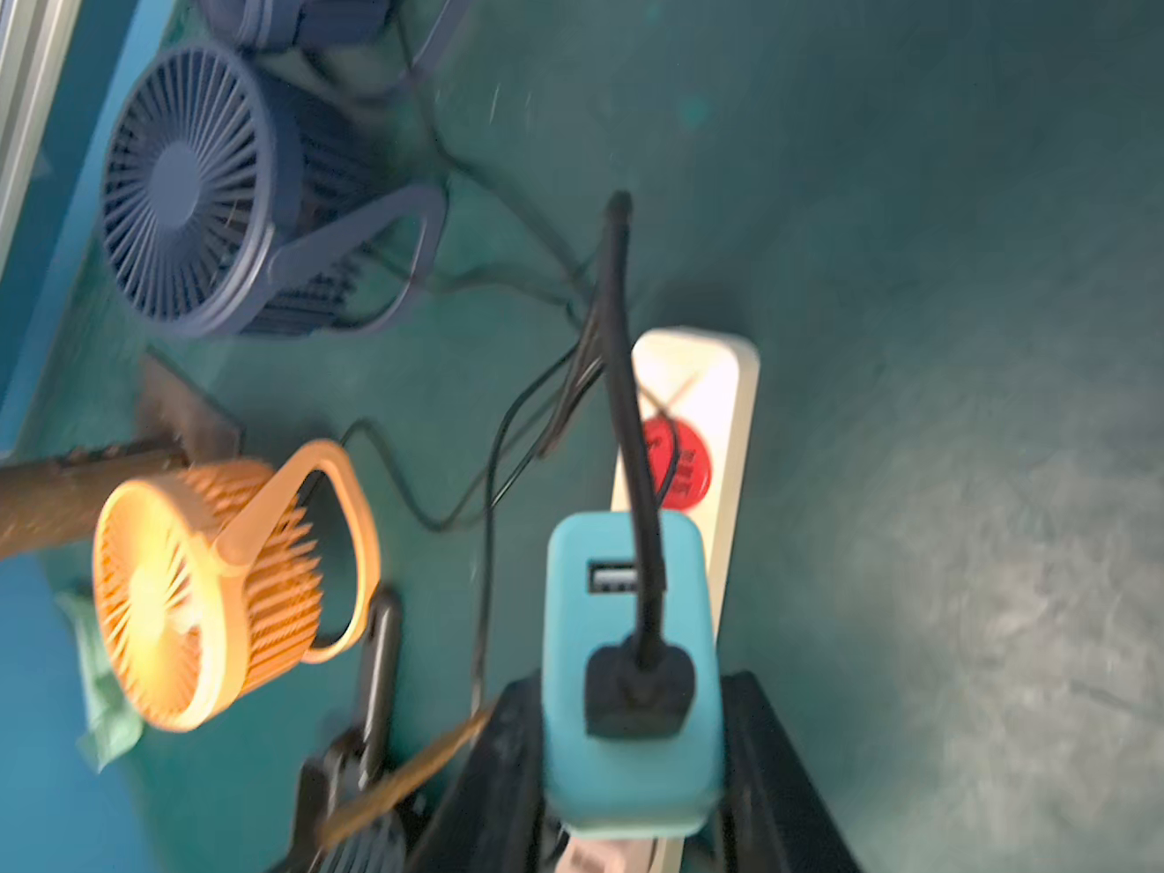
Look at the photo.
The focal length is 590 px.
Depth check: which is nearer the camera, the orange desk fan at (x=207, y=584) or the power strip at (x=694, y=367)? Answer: the power strip
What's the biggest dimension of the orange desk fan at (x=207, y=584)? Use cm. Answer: 17.5 cm
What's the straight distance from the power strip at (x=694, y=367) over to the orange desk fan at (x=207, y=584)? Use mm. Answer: 275 mm
